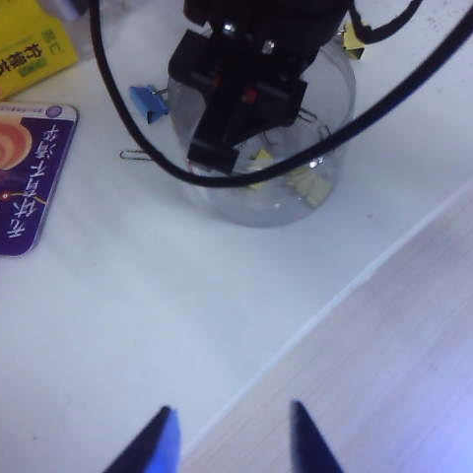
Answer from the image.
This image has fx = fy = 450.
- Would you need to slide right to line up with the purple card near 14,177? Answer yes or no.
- no
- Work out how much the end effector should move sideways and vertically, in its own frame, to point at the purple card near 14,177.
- 0.157 meters to the left, 0.024 meters down
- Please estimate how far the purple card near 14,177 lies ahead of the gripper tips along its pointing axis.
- 0.196 meters
